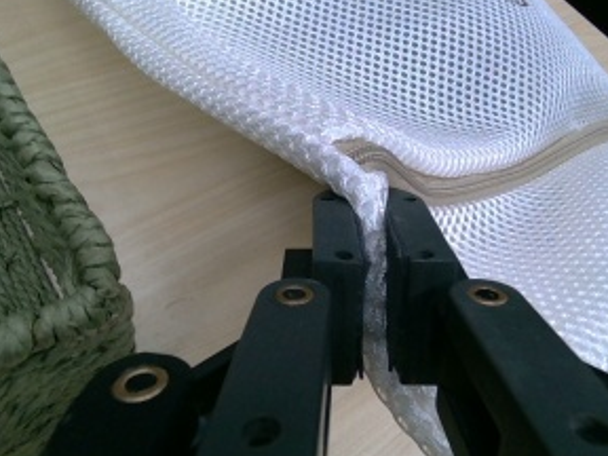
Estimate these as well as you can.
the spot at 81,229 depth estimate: 8.0 cm
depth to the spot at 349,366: 8.7 cm
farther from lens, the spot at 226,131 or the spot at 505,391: The spot at 226,131
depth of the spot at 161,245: 21.1 cm
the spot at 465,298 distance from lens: 7.1 cm
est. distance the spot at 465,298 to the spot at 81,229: 6.5 cm
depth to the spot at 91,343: 8.5 cm
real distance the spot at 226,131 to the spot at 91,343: 18.6 cm
